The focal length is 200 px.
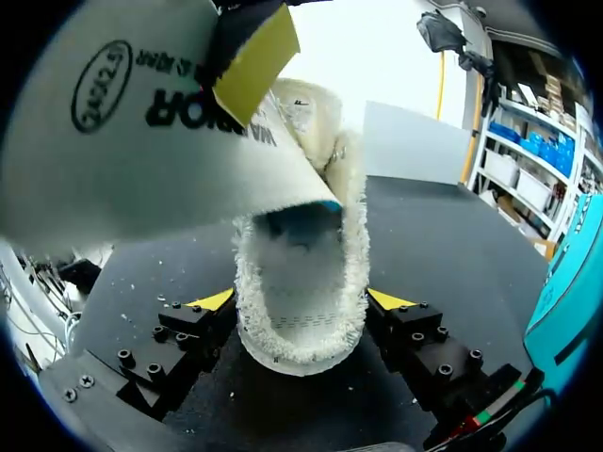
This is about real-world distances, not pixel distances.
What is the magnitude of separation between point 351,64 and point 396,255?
1.70 meters

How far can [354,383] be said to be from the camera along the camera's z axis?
0.08 m

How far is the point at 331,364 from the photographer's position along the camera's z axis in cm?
7.6

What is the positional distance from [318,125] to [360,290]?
111mm

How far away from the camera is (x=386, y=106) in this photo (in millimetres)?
281

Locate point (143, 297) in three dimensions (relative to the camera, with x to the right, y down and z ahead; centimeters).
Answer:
(-12.8, 5.9, 11.5)

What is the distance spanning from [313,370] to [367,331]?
0.05 m

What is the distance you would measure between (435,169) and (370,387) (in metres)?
0.43

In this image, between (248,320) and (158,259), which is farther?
(158,259)

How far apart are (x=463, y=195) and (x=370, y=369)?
42.2 centimetres

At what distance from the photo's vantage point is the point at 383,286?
0.475 ft

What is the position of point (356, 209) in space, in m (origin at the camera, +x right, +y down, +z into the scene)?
(0.029, -0.008, 0.104)

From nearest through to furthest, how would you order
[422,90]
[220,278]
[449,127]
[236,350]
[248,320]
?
[248,320]
[236,350]
[220,278]
[449,127]
[422,90]

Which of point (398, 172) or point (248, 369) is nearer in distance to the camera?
point (248, 369)

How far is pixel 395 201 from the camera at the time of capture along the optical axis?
272mm

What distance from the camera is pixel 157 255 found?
15.5 centimetres

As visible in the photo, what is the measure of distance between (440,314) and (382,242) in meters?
0.13

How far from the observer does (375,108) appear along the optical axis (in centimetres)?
28.3

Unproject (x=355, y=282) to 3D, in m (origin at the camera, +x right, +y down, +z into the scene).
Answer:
(0.026, 0.029, 0.091)

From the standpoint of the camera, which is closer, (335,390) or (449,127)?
(335,390)

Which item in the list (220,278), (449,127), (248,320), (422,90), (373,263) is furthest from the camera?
(422,90)

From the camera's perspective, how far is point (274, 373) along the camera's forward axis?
8.9cm

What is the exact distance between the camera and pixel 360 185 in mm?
107
